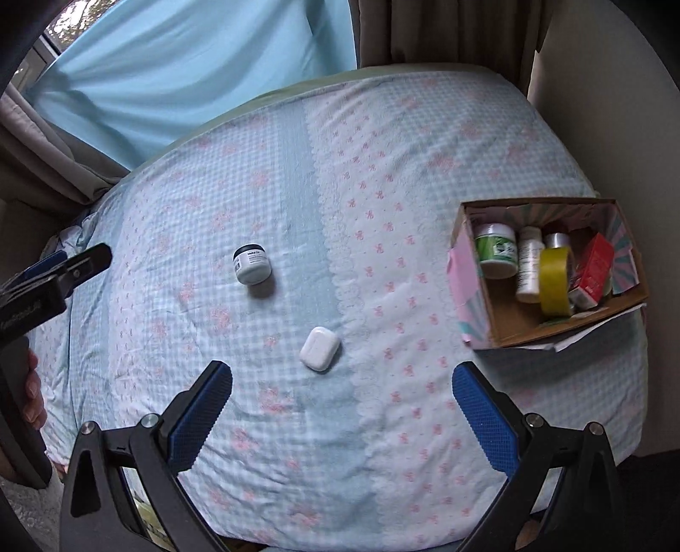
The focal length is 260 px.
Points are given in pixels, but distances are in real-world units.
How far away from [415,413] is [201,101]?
1.126m

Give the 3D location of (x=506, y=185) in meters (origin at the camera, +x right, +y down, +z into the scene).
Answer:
(0.289, -0.180, 0.360)

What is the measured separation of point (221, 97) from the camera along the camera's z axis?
0.693m

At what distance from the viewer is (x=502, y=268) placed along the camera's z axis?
0.932ft

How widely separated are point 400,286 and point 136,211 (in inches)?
28.48

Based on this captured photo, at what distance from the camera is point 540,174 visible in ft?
1.140

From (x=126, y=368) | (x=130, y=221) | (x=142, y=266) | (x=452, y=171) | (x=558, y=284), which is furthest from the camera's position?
(x=130, y=221)

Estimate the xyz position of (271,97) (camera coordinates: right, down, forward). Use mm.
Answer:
(-187, -520, 549)

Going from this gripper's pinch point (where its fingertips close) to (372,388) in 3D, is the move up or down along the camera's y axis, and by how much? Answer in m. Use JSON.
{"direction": "down", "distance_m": 0.098}

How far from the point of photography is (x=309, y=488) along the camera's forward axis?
29.8 centimetres

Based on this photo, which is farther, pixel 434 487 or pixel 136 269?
pixel 136 269

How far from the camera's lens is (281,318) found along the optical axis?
0.386m

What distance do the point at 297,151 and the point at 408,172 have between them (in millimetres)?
227

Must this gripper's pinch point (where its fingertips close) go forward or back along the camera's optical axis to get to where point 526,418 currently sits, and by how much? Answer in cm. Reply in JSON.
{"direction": "back", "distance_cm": 6.8}

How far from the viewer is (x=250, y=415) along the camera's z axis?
1.146ft

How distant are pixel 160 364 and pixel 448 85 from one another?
2.910 feet

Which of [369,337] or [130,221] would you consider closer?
[369,337]

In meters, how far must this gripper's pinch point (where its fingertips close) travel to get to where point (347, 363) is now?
0.229

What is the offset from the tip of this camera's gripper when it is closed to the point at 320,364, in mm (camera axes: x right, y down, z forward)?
(-28, 66, 216)

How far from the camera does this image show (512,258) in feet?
0.884

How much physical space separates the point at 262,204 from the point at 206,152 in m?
0.293

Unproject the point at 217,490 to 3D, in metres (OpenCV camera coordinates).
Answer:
(-0.212, 0.348, 0.313)

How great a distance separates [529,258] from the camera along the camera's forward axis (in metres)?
0.287

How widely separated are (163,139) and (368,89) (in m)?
0.865

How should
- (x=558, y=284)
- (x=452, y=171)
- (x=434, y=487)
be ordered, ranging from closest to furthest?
(x=558, y=284) < (x=434, y=487) < (x=452, y=171)

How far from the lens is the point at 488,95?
41.9 cm

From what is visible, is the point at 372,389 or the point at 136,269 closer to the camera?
the point at 372,389
